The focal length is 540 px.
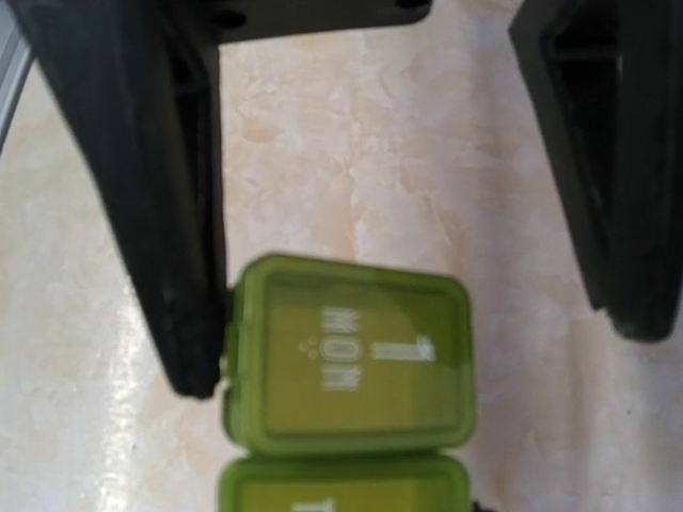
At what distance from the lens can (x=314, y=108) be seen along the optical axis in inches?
10.70

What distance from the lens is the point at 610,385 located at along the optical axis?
222 millimetres

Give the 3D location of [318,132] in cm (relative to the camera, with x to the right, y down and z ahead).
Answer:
(-0.9, -6.1, 26.6)

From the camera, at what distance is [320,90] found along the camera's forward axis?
0.906 feet

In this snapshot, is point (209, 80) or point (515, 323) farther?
point (515, 323)

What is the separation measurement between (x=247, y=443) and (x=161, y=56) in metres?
0.06

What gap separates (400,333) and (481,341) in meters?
0.16

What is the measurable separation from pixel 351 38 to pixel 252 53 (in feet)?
0.18

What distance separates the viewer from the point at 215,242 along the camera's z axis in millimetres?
89

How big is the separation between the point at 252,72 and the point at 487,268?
0.519ft

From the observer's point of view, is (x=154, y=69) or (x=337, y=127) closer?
(x=154, y=69)

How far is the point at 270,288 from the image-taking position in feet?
0.26

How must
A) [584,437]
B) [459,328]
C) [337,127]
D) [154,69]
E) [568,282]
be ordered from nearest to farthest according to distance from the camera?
[154,69] → [459,328] → [584,437] → [568,282] → [337,127]

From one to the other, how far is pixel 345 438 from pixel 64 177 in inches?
9.27

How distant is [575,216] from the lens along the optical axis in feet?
0.31

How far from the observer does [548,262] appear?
243 mm

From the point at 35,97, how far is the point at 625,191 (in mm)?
300

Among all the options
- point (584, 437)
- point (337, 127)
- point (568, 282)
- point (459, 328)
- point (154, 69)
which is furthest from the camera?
point (337, 127)

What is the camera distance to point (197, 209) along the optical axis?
87mm

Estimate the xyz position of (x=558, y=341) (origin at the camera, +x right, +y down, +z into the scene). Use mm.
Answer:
(98, 38, 229)

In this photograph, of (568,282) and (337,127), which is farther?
(337,127)

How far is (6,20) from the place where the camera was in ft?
0.97

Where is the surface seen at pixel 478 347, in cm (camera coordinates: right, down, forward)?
(6.1, 3.9, 22.8)
